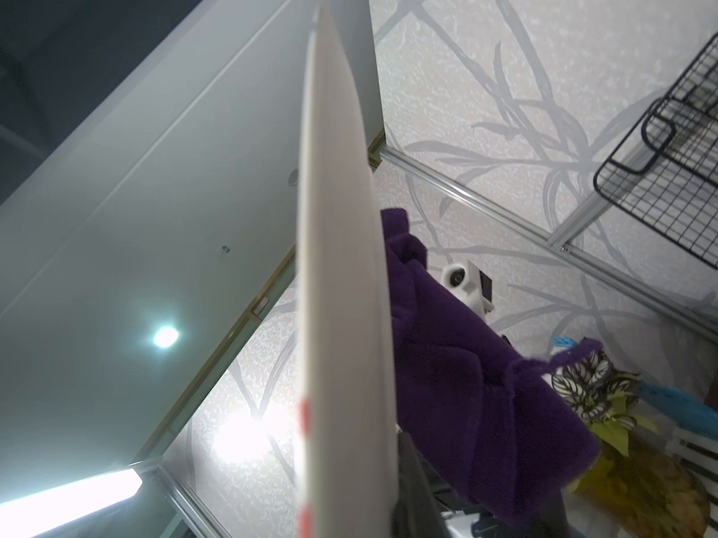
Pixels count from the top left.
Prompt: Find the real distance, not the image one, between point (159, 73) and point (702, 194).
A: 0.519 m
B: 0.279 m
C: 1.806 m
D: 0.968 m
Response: C

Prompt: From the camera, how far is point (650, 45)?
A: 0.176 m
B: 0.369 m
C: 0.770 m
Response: B

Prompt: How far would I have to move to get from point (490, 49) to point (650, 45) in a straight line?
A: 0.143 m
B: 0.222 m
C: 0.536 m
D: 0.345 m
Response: B

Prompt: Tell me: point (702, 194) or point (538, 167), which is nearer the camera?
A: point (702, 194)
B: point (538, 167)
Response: A

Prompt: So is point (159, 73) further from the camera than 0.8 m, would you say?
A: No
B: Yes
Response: B

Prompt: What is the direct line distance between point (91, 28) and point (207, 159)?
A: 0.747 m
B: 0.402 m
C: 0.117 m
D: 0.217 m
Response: A

